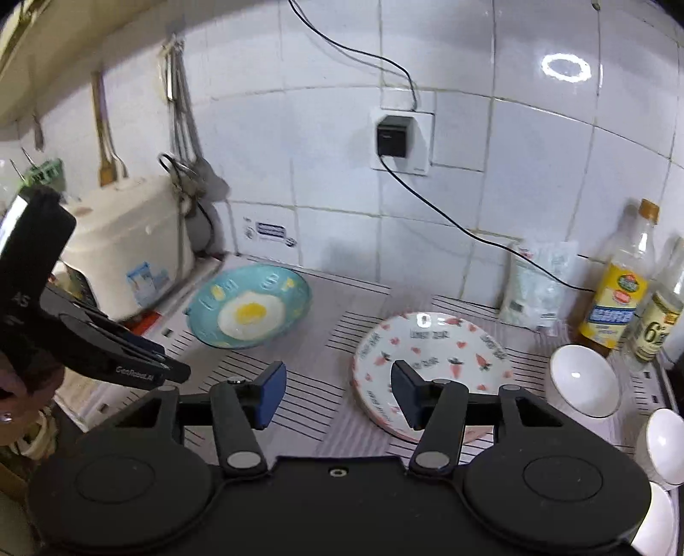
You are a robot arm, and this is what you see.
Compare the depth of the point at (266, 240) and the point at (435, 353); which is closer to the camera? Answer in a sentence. It's the point at (435, 353).
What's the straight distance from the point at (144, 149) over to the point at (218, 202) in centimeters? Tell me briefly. About 24.2 cm apart.
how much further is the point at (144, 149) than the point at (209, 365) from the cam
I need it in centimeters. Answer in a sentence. My estimate is 13.9 cm.
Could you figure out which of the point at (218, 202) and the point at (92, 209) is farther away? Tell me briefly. The point at (218, 202).
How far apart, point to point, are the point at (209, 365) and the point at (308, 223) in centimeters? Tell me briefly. ~29.1 cm
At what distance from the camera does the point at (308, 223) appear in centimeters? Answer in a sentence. That's 54.8 cm.
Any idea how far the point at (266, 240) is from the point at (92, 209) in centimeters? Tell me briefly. Straight line: 34.5 cm.
